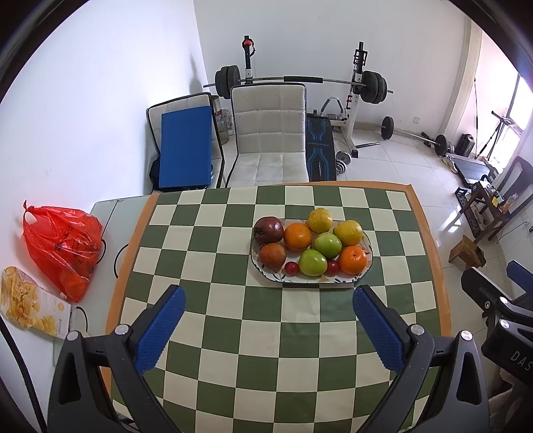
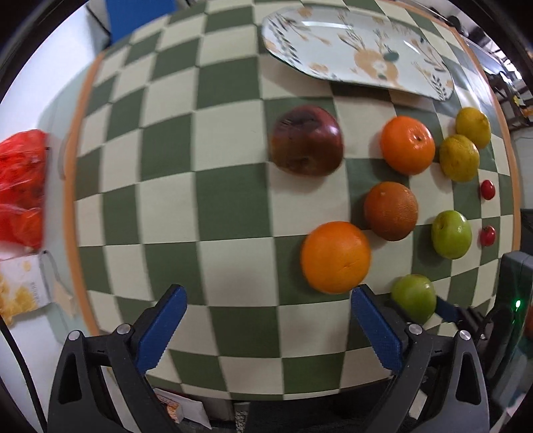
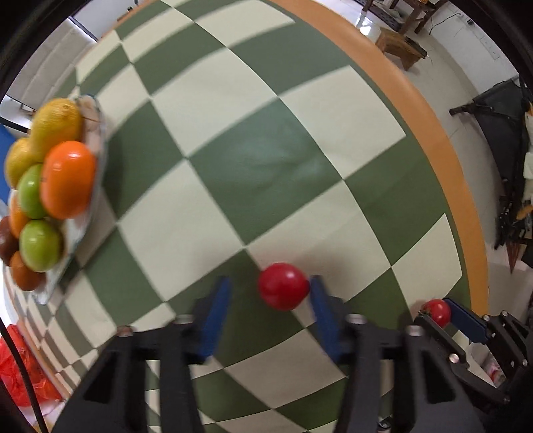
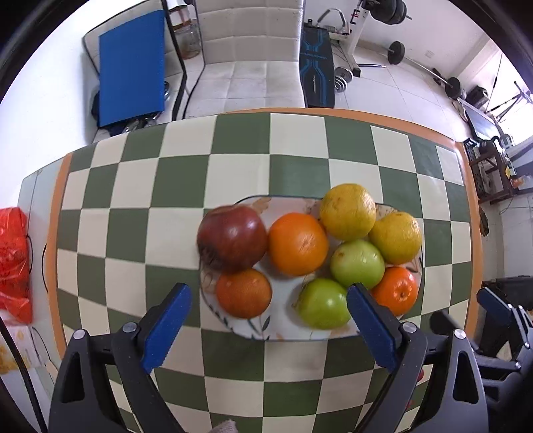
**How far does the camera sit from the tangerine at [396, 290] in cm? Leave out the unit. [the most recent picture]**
18.1

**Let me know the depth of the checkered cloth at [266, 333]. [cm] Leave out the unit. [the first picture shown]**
37.1

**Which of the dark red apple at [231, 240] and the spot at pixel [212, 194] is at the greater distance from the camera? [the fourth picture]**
spot at pixel [212, 194]

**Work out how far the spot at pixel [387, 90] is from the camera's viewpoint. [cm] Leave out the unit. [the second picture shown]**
18.7

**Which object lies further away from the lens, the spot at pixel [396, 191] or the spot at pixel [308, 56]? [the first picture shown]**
spot at pixel [308, 56]

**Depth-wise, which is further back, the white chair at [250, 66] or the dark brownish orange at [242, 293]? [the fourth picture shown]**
white chair

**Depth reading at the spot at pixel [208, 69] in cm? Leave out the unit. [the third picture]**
12.6

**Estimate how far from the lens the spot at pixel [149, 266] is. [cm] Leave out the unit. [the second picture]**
23.0

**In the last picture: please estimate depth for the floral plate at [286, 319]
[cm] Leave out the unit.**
21.5

